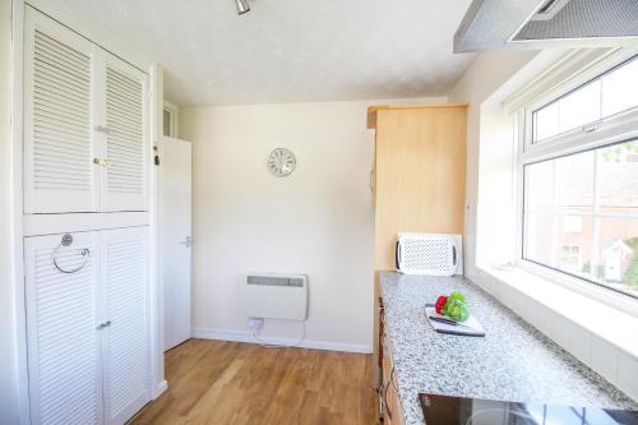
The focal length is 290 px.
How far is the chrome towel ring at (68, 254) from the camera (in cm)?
137.9
